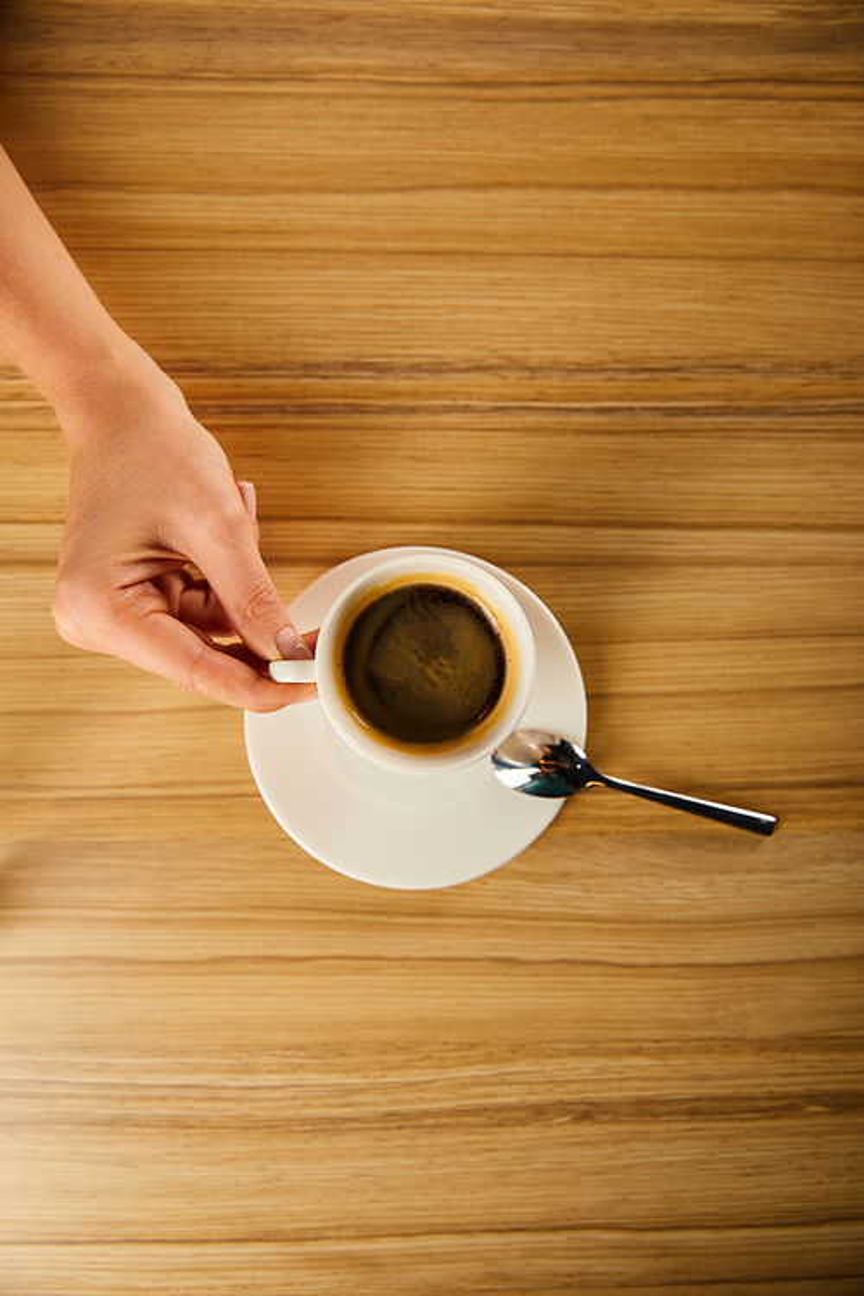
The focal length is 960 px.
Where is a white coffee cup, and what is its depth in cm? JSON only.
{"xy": [436, 674], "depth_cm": 42.8}
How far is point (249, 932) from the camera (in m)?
0.423
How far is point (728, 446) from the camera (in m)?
0.443
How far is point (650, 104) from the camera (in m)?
0.442
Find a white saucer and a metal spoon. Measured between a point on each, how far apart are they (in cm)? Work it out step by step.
White saucer: pixel (408, 806), depth ≈ 41.5 cm
Metal spoon: pixel (576, 775), depth ≈ 41.6 cm
Offset across the image ≈ 7.4 cm
Depth offset = 41.6 - 41.5 = 0.1 cm
Distance = √(offset across the image² + depth offset²) = √(7.4² + 0.1²) = 7.4 cm
